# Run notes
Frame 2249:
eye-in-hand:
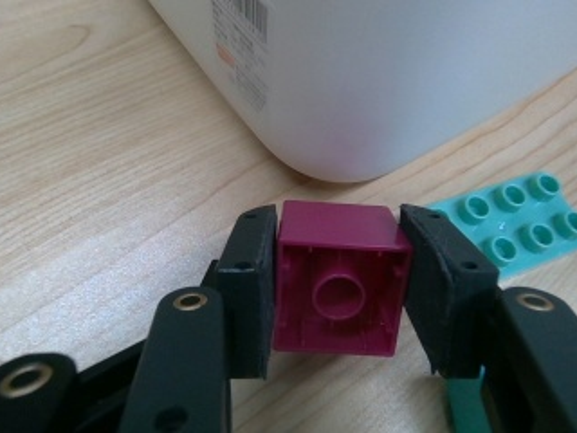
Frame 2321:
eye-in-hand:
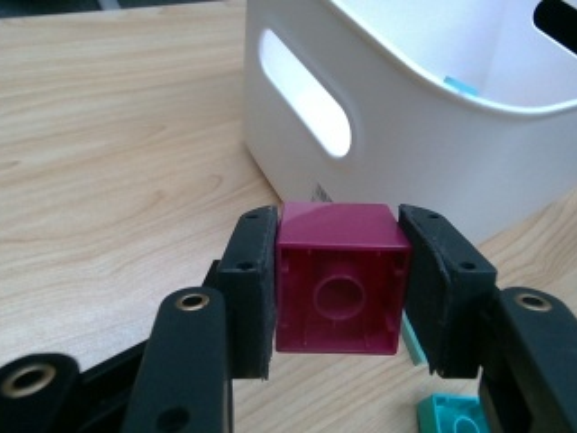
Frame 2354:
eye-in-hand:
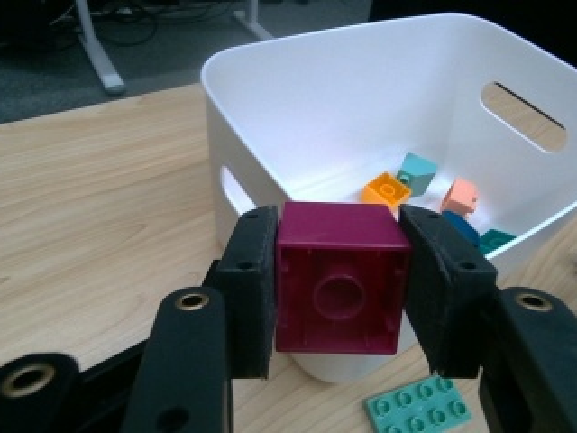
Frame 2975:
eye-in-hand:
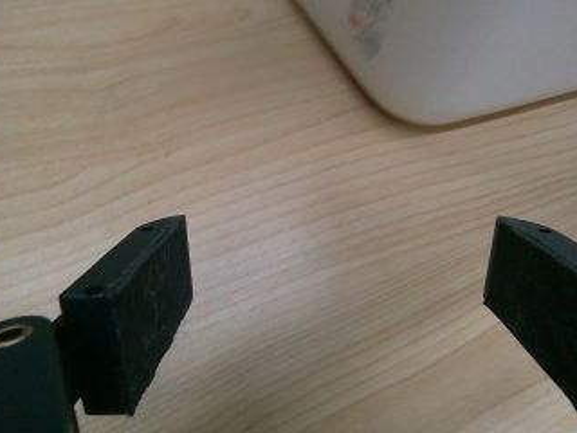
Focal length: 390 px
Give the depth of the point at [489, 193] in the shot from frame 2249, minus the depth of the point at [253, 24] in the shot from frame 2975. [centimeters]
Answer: -8.9 cm
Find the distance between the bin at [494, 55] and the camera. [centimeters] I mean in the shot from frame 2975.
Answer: approximately 14.8 cm
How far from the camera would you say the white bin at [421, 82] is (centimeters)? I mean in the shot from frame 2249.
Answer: approximately 9.2 cm
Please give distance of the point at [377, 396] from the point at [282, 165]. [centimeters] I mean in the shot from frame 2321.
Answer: approximately 14.0 cm
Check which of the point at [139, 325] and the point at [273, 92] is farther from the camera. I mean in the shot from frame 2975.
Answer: the point at [273, 92]
